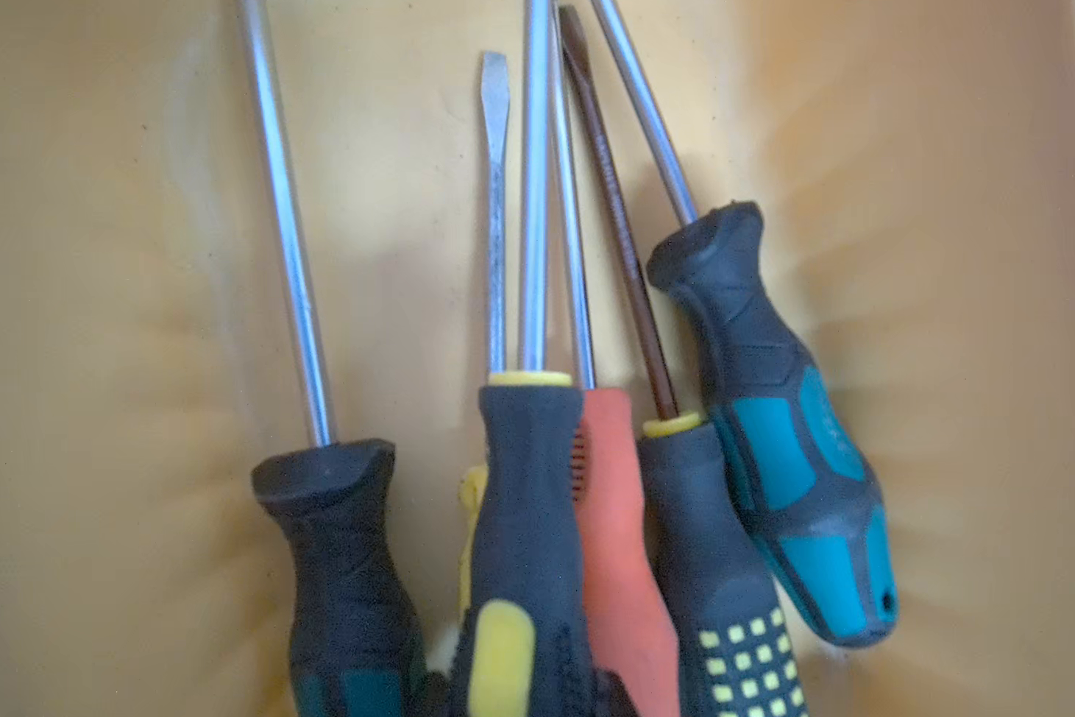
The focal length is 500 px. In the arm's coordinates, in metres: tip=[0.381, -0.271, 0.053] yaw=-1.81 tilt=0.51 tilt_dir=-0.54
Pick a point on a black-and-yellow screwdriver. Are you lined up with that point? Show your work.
Black-and-yellow screwdriver: pixel (525, 532)
Where the gripper would land: (516, 678)
Offset right in the picture: about 0.000 m
Offset up in the picture: about 0.028 m
Picture right, in the arm's axes = (cos(yaw), sin(yaw)) = (cos(-1.81), sin(-1.81)) = (-0.237, -0.972)
Picture up, in the arm's axes = (-sin(yaw), cos(yaw)) = (0.972, -0.237)
Move = offset right * picture right + offset up * picture up = 0.000 * (-0.237, -0.972) + 0.028 * (0.972, -0.237) = (0.027, -0.007) m
New position = tip + move = (0.381, -0.271) + (0.027, -0.007) = (0.408, -0.278) m
Length of the move = sqrt(0.027^2 + (-0.007)^2) = 0.028 m
Lined up (within 0.02 m)? 0.028 >= 0.02, so no
